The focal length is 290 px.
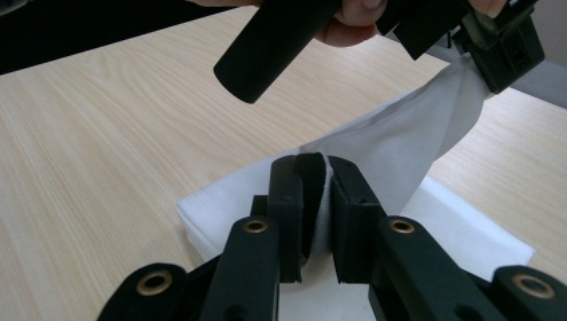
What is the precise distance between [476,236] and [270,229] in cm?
20.6

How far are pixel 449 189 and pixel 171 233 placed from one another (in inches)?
8.88

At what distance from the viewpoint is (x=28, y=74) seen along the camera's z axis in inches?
13.35

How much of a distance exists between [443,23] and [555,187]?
0.225 m

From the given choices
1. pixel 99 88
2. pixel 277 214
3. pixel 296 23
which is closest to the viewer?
pixel 277 214

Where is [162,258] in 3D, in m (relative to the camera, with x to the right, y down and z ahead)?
(-0.080, 0.065, 0.194)

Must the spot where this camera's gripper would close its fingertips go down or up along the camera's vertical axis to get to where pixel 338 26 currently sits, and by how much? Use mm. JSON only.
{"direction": "up", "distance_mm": 67}

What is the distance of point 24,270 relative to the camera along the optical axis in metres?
0.186

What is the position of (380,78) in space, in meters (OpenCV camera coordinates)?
(0.123, -0.105, 0.363)

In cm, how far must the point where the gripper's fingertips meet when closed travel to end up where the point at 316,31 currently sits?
6.2

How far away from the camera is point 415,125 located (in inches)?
4.89

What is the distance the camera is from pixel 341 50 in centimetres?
41.0

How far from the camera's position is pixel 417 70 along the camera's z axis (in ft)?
1.250

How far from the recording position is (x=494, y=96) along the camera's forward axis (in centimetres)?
34.3

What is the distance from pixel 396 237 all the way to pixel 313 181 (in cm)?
3.4

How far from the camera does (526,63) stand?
13.7cm

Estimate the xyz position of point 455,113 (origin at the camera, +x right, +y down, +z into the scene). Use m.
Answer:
(0.082, -0.023, 0.136)

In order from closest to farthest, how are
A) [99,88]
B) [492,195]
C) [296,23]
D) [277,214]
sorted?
[277,214] → [296,23] → [492,195] → [99,88]

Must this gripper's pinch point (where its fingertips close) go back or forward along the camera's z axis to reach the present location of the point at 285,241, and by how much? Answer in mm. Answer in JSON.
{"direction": "back", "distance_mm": 34}

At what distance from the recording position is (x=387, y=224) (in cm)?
7.3

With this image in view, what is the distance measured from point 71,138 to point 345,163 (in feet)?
0.913

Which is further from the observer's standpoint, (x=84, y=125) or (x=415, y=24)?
(x=84, y=125)

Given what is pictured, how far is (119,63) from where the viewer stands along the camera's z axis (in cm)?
36.1

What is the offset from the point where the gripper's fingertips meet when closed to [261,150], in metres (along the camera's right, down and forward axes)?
(-0.028, -0.018, 0.154)

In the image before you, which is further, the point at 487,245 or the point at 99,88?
the point at 99,88
